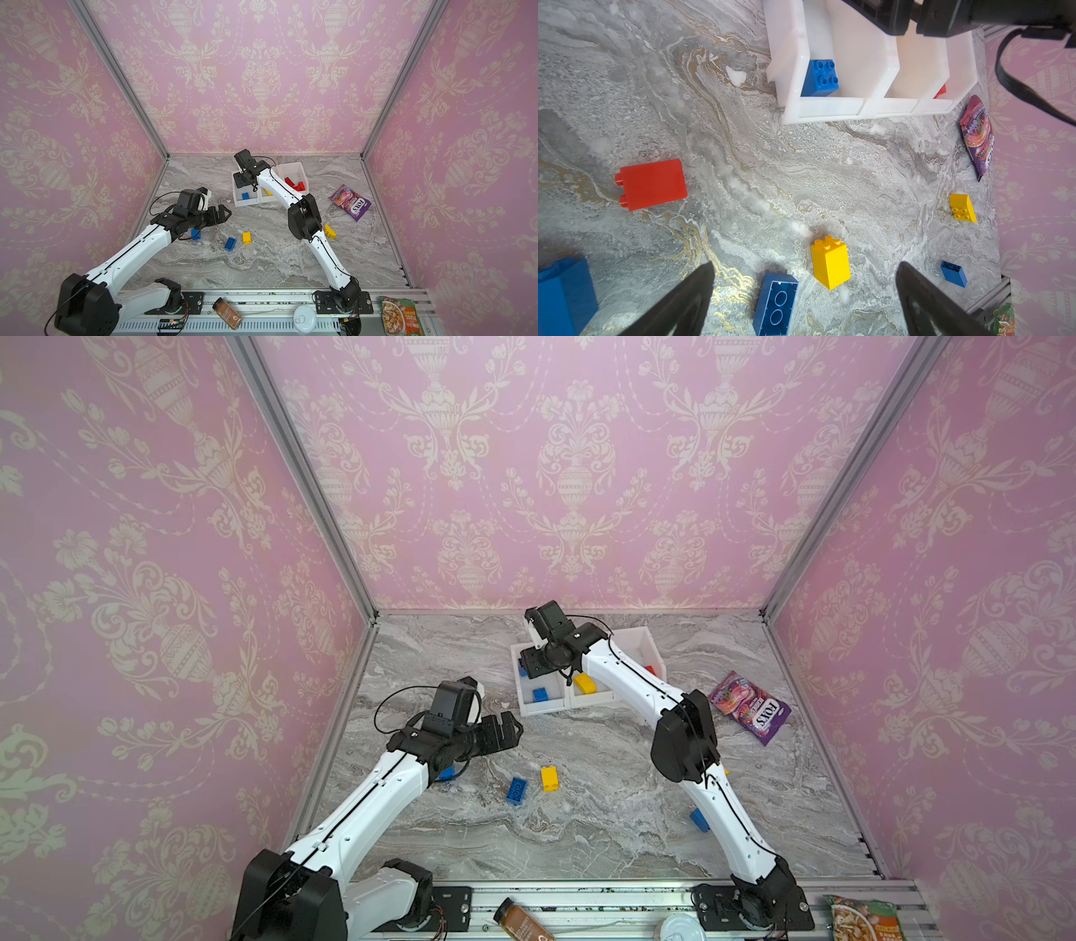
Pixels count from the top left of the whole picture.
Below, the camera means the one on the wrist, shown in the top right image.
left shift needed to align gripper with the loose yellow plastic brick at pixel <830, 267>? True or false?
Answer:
False.
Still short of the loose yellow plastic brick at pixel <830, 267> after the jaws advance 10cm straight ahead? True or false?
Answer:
False.
